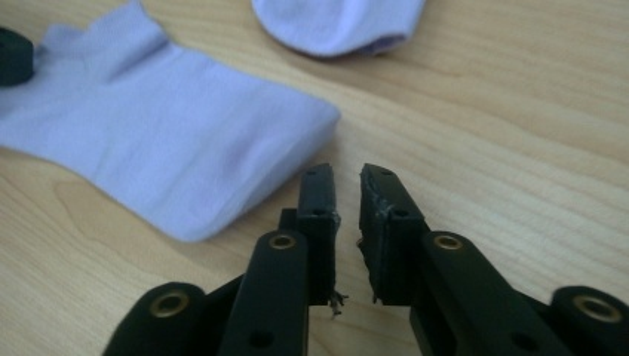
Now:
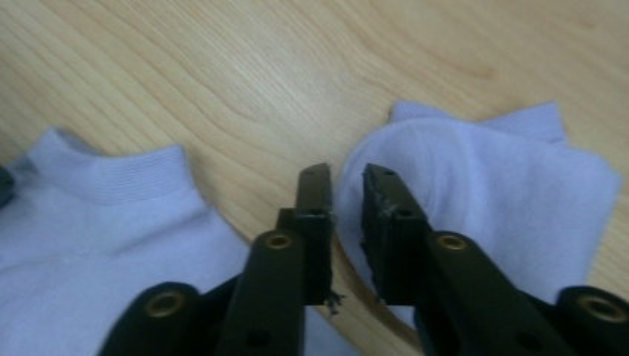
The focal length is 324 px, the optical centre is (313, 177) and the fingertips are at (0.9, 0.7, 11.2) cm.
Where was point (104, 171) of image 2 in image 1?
[91, 31]
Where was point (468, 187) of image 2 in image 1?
out of view
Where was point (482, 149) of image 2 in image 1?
out of view
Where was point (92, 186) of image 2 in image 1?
[86, 45]
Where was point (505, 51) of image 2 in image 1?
out of view
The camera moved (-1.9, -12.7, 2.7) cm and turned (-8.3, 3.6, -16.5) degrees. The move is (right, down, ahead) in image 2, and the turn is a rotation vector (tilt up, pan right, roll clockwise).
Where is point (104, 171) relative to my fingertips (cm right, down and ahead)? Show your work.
Match in image 1: (91, 31)
Lens distortion: small
Corrected for the turn = (91, 31) rotated by (8.3, -3.6, 16.5) degrees = (102, -109)
Disparity in y = -109 - 171 = -280 px
Pixels from centre = -109 - 177 = -286 px
Depth = (focal length * move down - pixels from centre * move ahead) / disparity = (324 * (-12.7) - (-286) * 2.7) / (-280) = (-4114.8 - (-772.2)) / (-280) = -3342.6 / (-280) = 11.9 cm
Right of the camera = (x - centre x) * depth / focal length = (104 - 313) * 11.9 / 324 = -7.7 cm
Down from the camera = (y - centre y) * depth / focal length = (171 - 177) * 11.9 / 324 = -0.2 cm
Offset = (right, down, depth) - fingertips = (-7.7, -0.2, 11.9) - (0.9, 0.7, 11.2) = (-8.6, -0.9, 0.7) cm
Would the fingertips close on that exact spot? no
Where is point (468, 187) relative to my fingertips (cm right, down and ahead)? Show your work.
Match in image 1: out of view, so can't triangulate
Depth by eye: about 11.5 cm
Right of the camera = (x - centre x) * depth / focal length = (468 - 313) * 11.5 / 324 = 5.5 cm
Down from the camera = (y - centre y) * depth / focal length = (187 - 177) * 11.5 / 324 = 0.4 cm
Offset = (right, down, depth) - fingertips = (5.5, 0.4, 11.5) - (0.9, 0.7, 11.2) = (4.6, -0.3, 0.3) cm
Would the fingertips close on that exact spot? maybe
